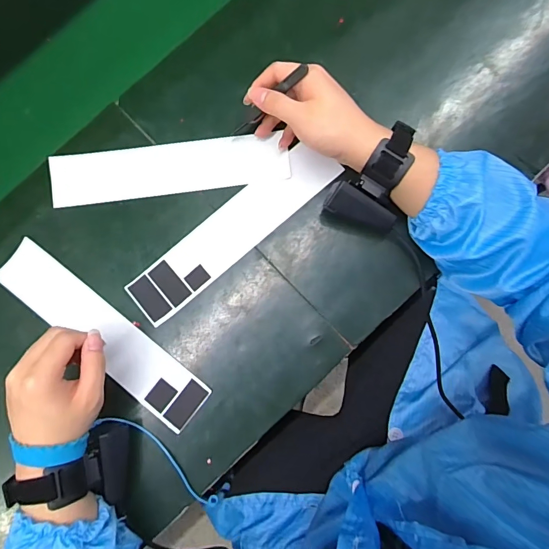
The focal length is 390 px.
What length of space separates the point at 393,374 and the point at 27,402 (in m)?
0.460

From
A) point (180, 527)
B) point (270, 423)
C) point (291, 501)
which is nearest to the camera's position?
point (270, 423)

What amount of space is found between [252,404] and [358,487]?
148mm

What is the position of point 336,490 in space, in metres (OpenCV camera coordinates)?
(0.073, 0.256, 0.461)

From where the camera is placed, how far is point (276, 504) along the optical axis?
54.3 centimetres

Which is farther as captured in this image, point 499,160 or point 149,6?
point 149,6

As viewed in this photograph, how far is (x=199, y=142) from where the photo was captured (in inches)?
17.34

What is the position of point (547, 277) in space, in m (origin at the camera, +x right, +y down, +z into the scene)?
(0.245, 0.002, 0.348)

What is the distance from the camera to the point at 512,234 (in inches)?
13.44

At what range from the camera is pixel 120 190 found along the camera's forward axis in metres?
0.440

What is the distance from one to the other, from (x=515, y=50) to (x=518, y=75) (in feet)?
0.091

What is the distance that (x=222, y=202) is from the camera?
43.4cm

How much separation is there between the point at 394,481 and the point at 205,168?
38.4 cm

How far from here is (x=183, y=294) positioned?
422 mm

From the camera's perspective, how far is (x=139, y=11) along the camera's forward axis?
1.528 ft

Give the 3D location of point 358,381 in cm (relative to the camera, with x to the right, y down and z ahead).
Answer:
(13.1, 16.7, 60.7)

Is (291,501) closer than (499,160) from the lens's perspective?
No

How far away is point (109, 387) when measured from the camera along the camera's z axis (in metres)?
0.411

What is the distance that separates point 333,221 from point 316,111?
0.118 metres

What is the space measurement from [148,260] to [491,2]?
1.601 feet

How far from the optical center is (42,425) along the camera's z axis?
31.9 centimetres

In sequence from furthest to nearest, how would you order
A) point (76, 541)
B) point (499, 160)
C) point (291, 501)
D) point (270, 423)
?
point (291, 501), point (270, 423), point (499, 160), point (76, 541)

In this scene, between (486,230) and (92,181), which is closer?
(486,230)
